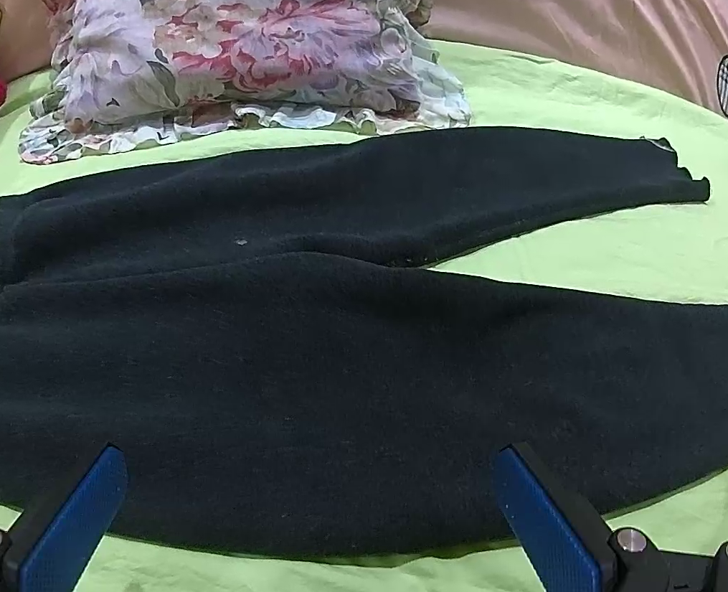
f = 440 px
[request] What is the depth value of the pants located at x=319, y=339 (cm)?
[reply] The distance between the lens and the pants located at x=319, y=339 is 22.8 cm.
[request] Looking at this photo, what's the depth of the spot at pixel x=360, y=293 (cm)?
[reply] Measured from the camera, the spot at pixel x=360, y=293 is 24.5 cm away.
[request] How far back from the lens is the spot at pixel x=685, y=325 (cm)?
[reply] In camera coordinates, the spot at pixel x=685, y=325 has a depth of 25.0 cm.
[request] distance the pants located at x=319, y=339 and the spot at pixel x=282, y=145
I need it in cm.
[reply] Between the pants located at x=319, y=339 and the spot at pixel x=282, y=145, the distance is 21.1 cm.
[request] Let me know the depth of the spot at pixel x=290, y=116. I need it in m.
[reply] The spot at pixel x=290, y=116 has a depth from the camera of 0.395 m.
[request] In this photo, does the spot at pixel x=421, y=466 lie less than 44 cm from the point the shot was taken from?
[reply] yep
